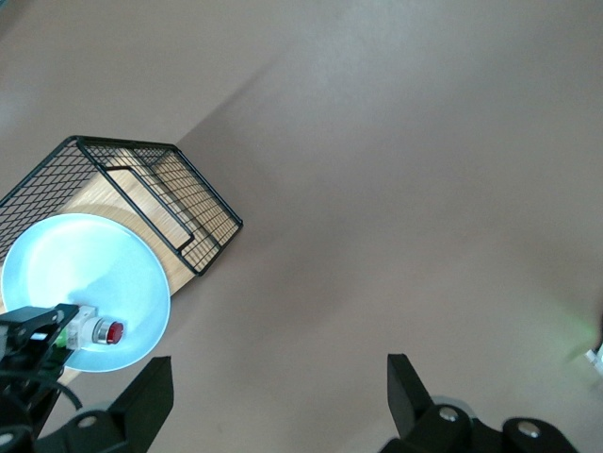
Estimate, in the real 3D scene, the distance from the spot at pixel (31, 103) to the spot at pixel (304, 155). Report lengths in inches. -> approx 16.0 in
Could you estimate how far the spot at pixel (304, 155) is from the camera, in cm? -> The depth is 54.3 cm.
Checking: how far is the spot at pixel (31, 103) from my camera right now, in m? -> 0.528 m or so.
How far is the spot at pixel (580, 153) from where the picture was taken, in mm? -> Approximately 540 mm.
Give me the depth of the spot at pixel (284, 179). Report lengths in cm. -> 55.1 cm.
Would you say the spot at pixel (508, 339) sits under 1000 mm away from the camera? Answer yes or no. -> yes
